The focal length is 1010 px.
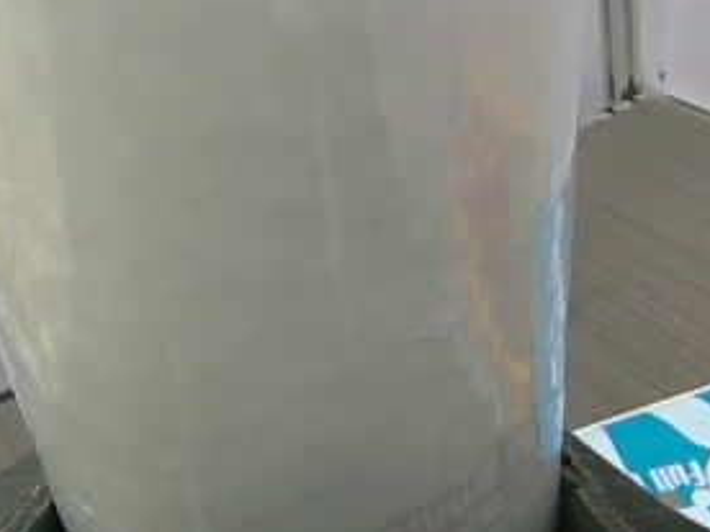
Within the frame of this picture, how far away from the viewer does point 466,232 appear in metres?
0.08

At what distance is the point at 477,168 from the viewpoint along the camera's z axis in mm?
76

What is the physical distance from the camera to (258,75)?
0.07 metres

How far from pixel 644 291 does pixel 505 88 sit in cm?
70.0

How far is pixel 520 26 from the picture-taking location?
7.4 cm

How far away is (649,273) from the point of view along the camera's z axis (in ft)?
2.50

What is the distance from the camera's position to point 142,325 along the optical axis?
7.6 centimetres

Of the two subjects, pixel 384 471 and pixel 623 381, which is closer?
pixel 384 471

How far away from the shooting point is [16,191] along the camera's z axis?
73 mm

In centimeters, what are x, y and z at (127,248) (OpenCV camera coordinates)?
(-1.7, -0.1, 7.3)

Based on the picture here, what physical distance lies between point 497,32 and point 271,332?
0.03m

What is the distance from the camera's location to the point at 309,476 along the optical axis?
84mm

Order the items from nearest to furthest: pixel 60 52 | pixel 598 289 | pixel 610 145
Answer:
1. pixel 60 52
2. pixel 598 289
3. pixel 610 145

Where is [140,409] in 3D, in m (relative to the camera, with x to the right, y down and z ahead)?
(-0.017, 0.012, 0.081)

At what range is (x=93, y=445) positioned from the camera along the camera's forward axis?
8.6 centimetres

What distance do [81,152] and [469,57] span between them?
0.03 metres

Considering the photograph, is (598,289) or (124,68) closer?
(124,68)

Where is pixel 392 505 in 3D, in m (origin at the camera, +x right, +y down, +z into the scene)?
(0.003, 0.021, 0.088)

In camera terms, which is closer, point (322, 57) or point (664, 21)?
point (322, 57)

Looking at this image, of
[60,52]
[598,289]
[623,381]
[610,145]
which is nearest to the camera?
[60,52]

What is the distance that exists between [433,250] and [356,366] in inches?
0.44
